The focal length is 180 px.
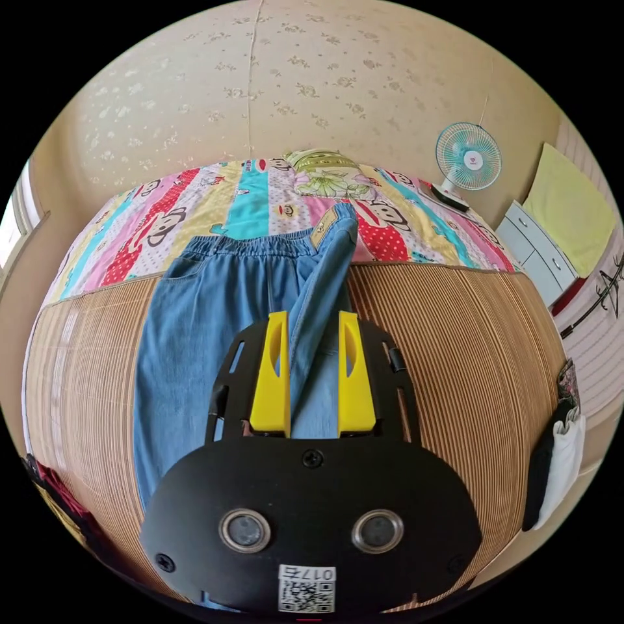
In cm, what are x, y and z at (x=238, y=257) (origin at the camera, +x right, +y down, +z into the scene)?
(-12.2, -10.0, 27.4)

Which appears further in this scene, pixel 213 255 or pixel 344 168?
pixel 344 168

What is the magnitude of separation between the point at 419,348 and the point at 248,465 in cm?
27.7

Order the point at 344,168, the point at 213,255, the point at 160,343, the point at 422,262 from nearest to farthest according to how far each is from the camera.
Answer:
1. the point at 160,343
2. the point at 213,255
3. the point at 422,262
4. the point at 344,168

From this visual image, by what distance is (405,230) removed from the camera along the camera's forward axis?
0.42 m

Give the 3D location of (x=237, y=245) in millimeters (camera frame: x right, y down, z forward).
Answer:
(-136, -131, 293)

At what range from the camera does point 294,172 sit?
22.84 inches

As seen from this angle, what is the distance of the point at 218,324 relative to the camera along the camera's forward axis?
0.699 feet

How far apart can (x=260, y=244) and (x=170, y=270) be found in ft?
0.52

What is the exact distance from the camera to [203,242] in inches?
11.01

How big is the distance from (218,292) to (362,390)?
8.96 inches

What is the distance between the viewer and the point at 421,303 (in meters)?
0.30

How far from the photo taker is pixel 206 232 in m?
0.34

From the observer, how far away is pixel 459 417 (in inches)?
7.84

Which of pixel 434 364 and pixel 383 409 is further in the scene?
pixel 434 364

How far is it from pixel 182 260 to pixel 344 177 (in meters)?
0.57

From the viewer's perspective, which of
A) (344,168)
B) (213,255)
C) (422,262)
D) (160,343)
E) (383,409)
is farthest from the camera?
(344,168)

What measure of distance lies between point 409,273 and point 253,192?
1.628 ft

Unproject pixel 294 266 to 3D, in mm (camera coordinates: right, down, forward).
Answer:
(-33, -87, 295)

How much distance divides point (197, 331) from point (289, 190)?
1.696 feet

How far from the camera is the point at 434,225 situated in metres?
0.48

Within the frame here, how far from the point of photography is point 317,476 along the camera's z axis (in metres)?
0.04

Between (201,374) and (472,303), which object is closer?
(201,374)
